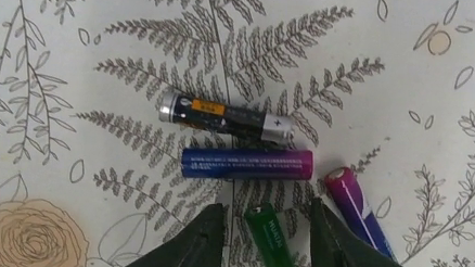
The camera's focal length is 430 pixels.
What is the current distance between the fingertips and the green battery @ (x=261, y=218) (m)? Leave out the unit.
0.005
